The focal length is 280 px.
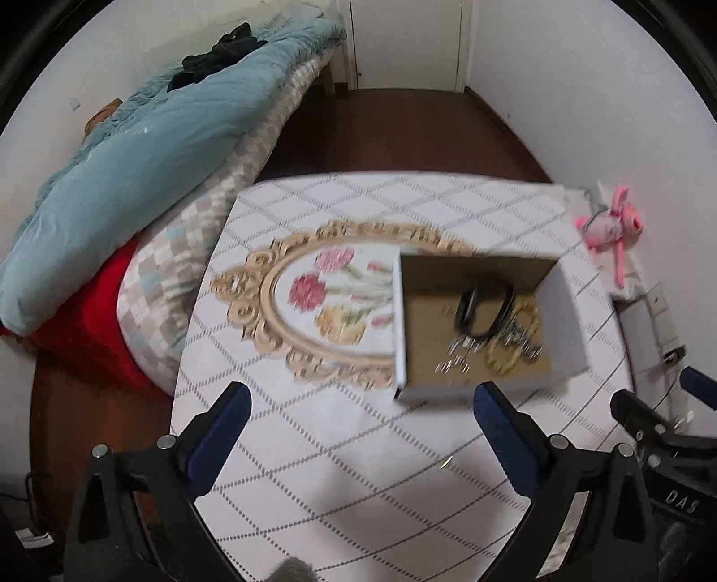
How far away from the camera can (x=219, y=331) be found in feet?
0.954

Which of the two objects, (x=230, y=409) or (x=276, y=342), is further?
(x=276, y=342)

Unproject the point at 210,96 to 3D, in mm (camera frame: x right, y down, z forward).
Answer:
(-297, -413, 369)

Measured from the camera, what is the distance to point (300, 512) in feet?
0.650

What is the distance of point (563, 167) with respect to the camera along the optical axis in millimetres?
825

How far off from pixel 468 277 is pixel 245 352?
0.810ft

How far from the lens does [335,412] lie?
0.245 metres

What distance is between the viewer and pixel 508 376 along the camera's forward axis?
24.6 cm

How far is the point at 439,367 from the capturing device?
10.13 inches

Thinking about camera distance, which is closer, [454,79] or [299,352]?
[299,352]

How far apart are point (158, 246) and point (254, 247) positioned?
0.531ft

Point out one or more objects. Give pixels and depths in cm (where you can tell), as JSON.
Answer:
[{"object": "white cardboard box", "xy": [566, 327], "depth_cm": 21.7}, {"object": "gold bead bracelet", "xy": [512, 361]}, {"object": "white patterned table", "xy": [341, 470], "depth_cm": 21.8}, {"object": "blue quilt", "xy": [135, 147]}, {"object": "pink plush toy", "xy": [612, 228]}, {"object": "black band", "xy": [484, 311]}]

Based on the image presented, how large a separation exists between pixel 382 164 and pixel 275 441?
1.185m

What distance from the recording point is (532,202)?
36.6cm

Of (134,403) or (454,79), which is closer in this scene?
(134,403)

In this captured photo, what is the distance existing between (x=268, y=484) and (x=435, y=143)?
148.5 centimetres

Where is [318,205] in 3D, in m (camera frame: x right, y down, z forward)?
(-0.060, -0.142, 0.376)

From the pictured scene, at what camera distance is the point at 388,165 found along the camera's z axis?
1117 mm
